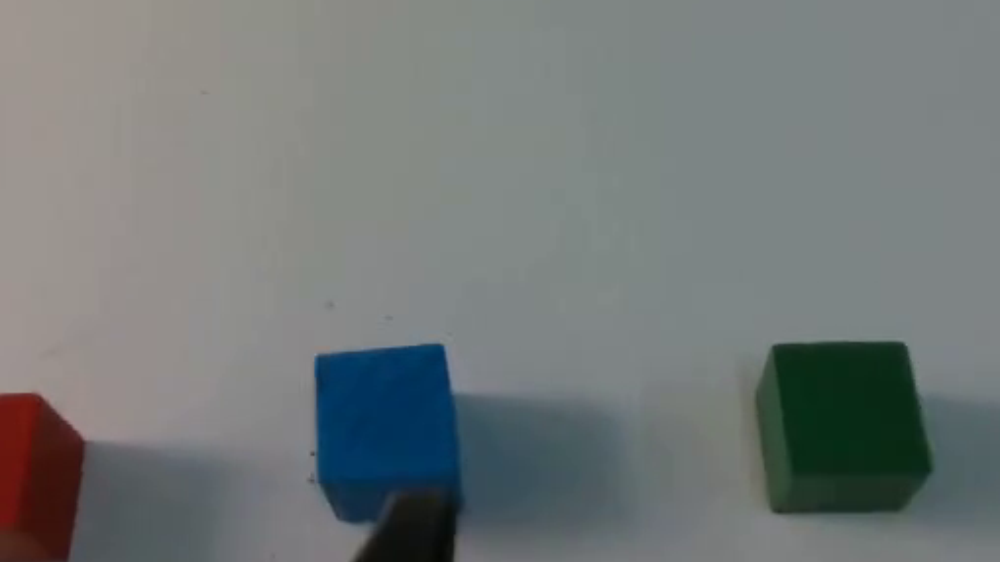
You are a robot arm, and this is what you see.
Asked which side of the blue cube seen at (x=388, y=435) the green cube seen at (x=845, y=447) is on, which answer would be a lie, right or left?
left

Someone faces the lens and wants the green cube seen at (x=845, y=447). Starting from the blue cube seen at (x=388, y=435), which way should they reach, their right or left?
left

